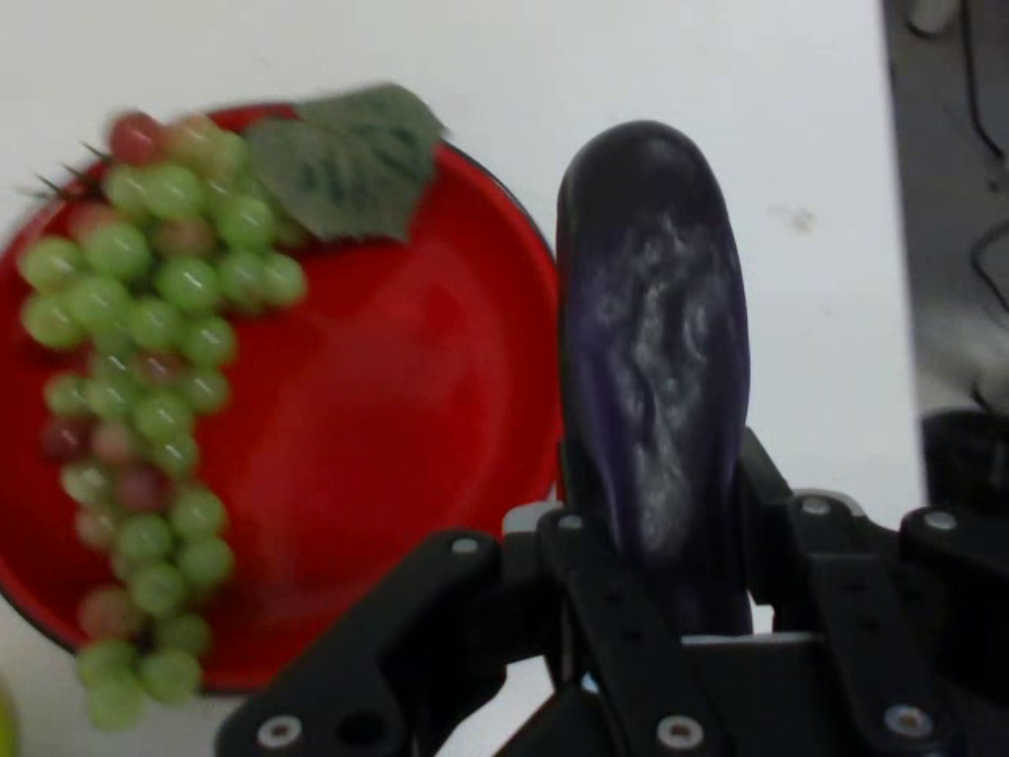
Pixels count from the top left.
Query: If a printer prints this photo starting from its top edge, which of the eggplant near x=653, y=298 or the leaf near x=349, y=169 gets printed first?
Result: the leaf
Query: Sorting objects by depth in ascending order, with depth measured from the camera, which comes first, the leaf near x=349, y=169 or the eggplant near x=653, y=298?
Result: the eggplant
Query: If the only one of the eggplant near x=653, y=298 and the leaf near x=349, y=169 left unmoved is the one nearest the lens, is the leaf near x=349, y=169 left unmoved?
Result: no
